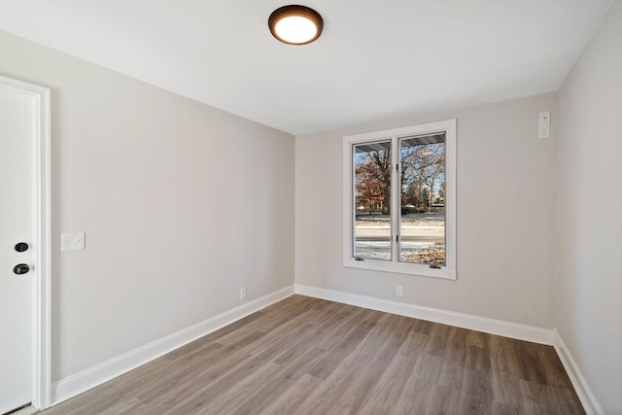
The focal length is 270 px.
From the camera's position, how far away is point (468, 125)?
122 inches

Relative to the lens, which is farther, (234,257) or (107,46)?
(234,257)

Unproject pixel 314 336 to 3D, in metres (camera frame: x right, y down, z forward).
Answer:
(0.04, 1.38, 2.94)

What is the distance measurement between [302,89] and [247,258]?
2.13m

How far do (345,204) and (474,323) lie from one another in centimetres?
206

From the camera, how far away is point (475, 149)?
3.06 m

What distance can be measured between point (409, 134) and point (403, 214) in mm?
1006

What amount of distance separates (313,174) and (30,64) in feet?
10.1

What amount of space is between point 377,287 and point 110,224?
3.06 meters

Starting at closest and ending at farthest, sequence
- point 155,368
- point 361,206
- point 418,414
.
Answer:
point 418,414 → point 155,368 → point 361,206

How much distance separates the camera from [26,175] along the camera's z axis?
1854mm

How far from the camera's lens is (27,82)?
1.83 meters

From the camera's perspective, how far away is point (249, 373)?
229cm

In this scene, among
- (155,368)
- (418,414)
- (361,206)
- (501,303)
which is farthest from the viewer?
(361,206)

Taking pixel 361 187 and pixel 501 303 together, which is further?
pixel 361 187

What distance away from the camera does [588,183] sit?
1915mm

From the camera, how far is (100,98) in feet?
7.20

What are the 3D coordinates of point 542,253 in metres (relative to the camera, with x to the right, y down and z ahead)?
(2.32, 0.46, 2.75)

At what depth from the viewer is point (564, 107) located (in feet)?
8.16

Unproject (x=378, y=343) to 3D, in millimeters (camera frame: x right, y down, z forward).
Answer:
(688, 1385, 2799)

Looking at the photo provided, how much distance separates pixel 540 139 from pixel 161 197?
3.75 metres

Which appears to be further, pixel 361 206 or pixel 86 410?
pixel 361 206

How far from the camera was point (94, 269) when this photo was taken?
7.08 ft
